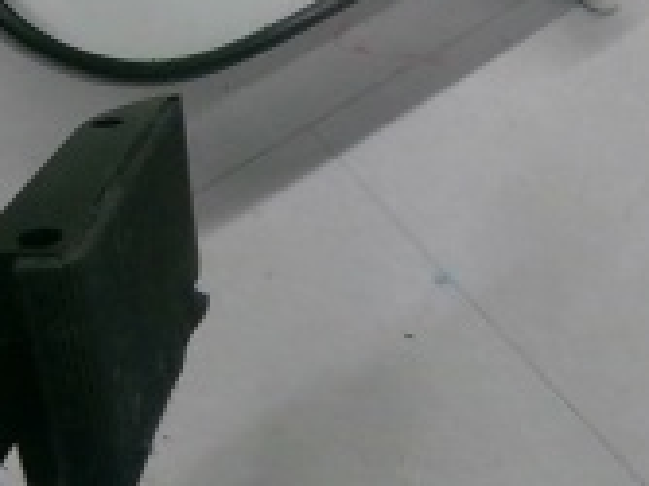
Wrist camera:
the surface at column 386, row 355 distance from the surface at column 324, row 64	6.8 centimetres
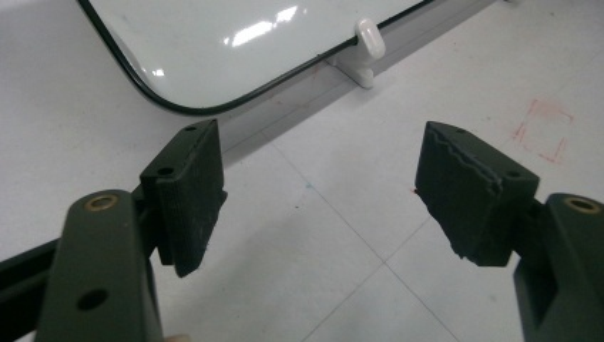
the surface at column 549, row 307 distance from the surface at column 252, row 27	14.3 centimetres
